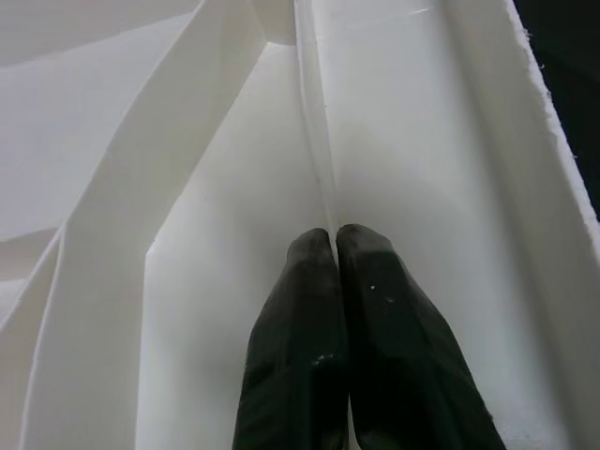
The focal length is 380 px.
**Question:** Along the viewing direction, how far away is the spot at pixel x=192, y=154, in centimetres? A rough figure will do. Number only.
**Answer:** 16

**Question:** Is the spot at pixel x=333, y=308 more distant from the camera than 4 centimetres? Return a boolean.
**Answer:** True

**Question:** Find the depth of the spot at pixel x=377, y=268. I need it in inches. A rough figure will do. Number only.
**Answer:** 3

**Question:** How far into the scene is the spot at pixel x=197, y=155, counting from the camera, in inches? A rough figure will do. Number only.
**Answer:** 6

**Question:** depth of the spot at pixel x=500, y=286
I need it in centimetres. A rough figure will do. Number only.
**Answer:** 11

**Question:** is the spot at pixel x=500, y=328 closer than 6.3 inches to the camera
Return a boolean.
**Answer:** True

